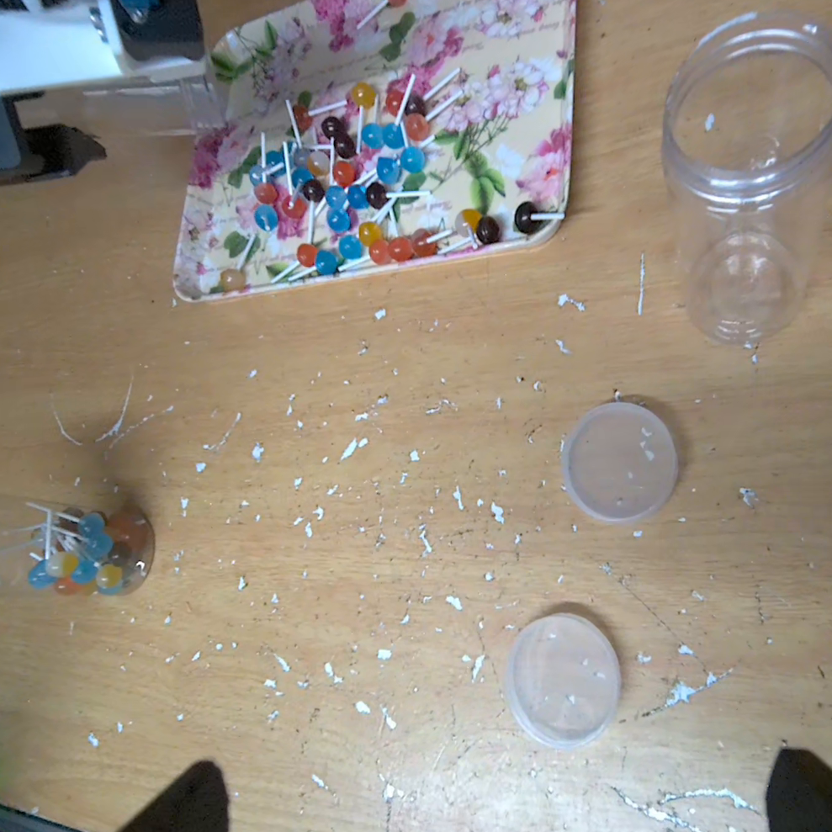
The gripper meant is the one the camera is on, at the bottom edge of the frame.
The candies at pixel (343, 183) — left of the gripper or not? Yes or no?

yes

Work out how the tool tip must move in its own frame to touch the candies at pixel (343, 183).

left: 10.1 cm, up: 7.7 cm, forward: 35.1 cm

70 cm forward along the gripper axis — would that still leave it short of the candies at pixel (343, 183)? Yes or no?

no

